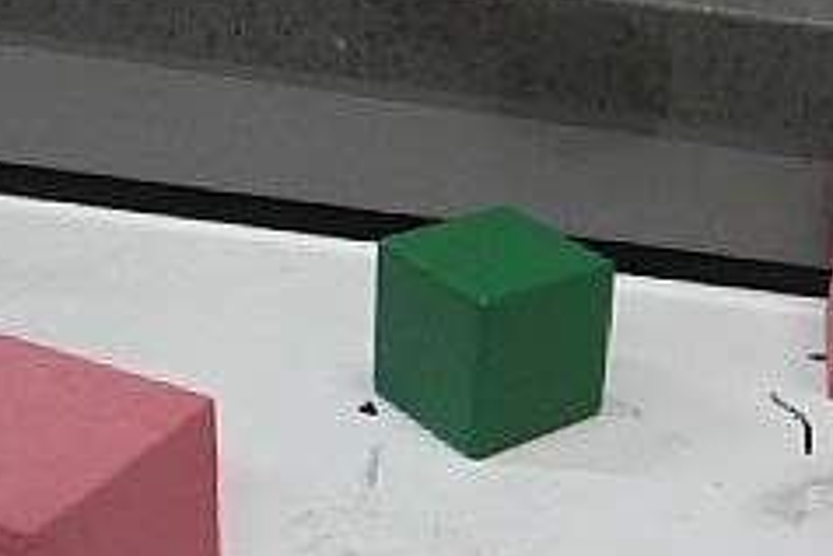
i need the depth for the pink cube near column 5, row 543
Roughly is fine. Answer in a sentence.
The pink cube near column 5, row 543 sits 326 mm from the camera.
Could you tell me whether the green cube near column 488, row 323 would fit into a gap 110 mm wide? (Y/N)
Y
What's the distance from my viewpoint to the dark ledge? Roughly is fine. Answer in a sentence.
Measured from the camera, the dark ledge is 546 mm away.
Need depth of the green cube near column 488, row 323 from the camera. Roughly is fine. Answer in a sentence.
In this image, the depth of the green cube near column 488, row 323 is roughly 454 mm.
